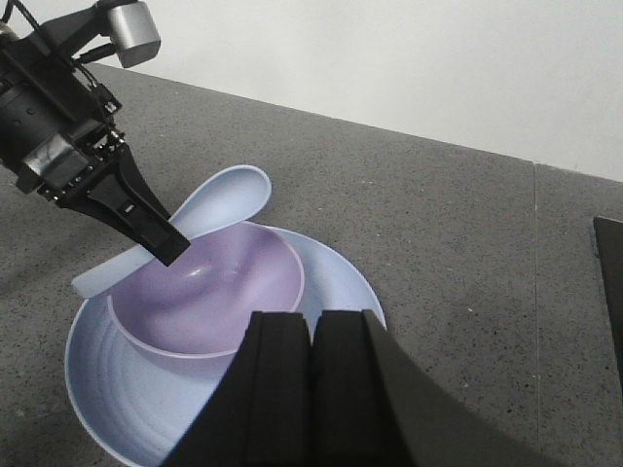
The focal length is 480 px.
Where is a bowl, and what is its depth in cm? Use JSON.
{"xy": [185, 311], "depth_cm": 38.3}
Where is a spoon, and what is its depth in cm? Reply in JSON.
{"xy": [237, 192], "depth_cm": 33.7}
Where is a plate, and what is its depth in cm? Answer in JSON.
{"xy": [134, 406], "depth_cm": 31.8}
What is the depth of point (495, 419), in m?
0.340
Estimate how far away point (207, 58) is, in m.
0.716
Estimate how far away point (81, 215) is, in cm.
48.1
